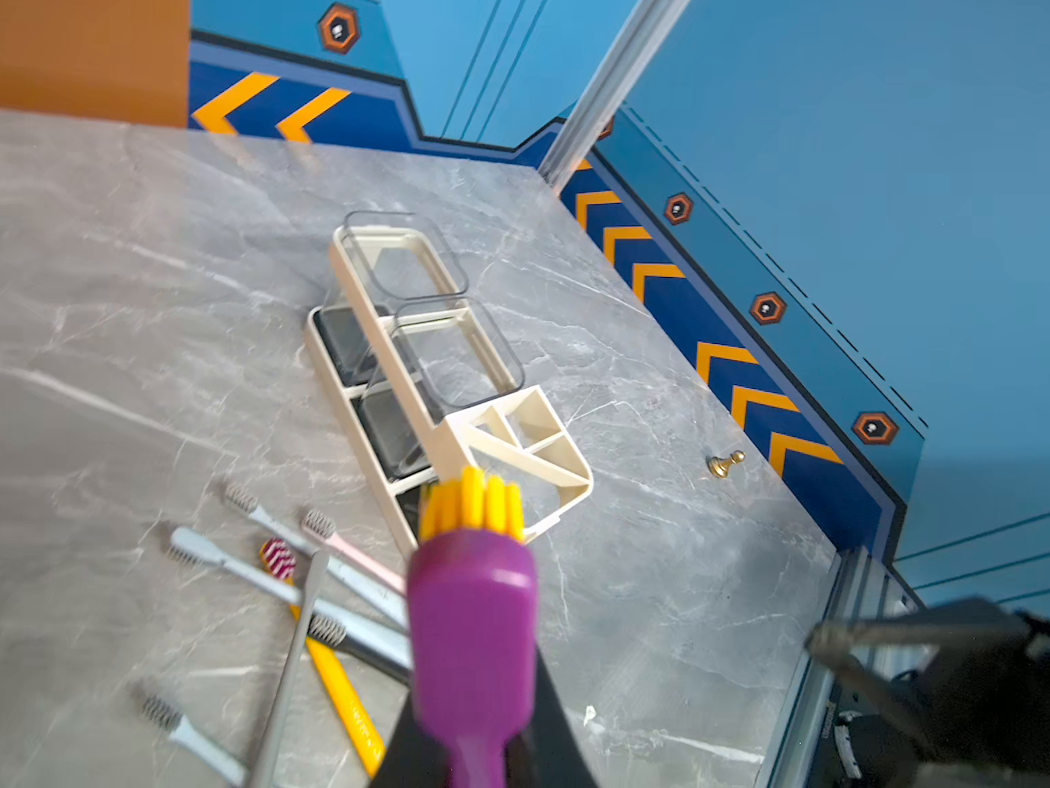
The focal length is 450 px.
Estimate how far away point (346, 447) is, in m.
0.337
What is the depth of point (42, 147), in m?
0.349
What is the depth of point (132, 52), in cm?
38.5
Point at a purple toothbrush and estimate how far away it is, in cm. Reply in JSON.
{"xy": [468, 682], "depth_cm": 5.1}
